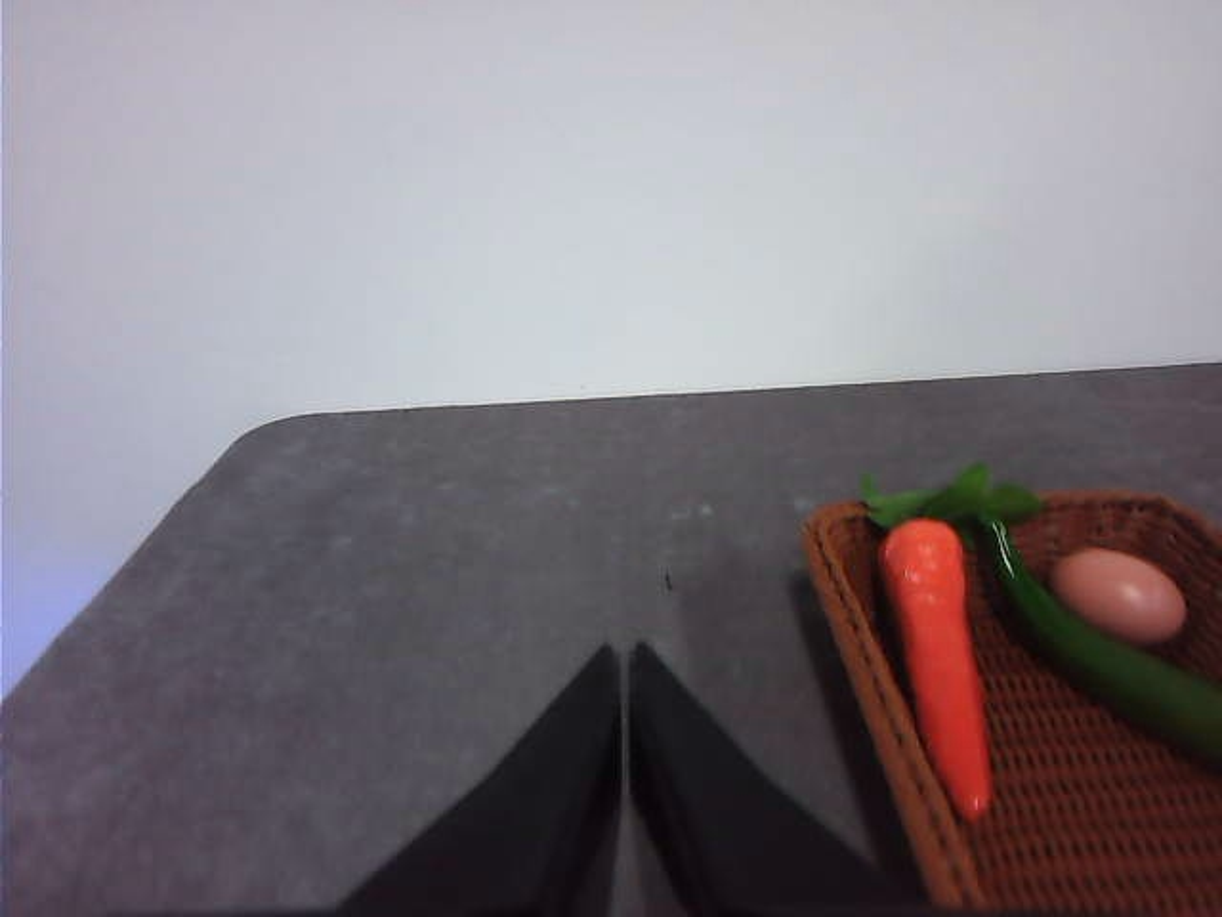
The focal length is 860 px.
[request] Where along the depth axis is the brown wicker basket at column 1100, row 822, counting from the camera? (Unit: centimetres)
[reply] Approximately 33.3 centimetres
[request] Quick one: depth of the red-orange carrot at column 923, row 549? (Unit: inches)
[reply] Approximately 15.9 inches
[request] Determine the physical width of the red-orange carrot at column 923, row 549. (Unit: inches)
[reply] Approximately 1.1 inches
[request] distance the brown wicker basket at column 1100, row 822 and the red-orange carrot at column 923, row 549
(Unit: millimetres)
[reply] Approximately 128 millimetres
